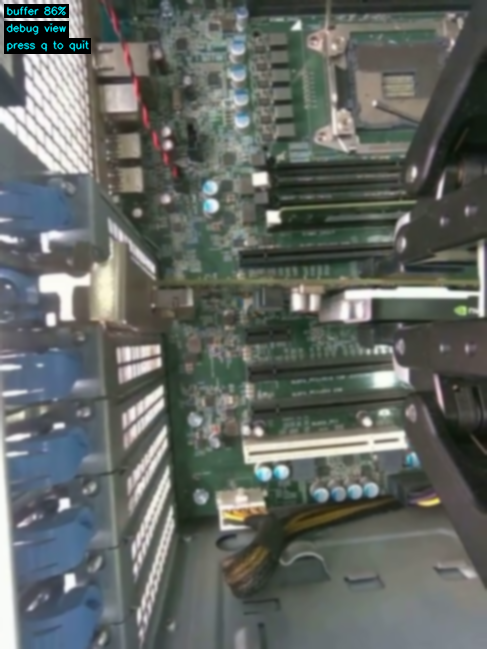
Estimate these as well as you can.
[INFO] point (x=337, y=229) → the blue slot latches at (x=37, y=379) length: 6.9 inches
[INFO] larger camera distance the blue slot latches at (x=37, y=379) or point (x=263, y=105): Point (x=263, y=105)
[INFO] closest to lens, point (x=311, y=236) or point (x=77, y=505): Point (x=77, y=505)
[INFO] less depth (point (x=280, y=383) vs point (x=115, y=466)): Point (x=115, y=466)
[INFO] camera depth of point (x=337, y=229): 8.8 inches
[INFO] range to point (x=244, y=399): 8.6 inches
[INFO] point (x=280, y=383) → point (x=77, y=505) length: 5.2 inches
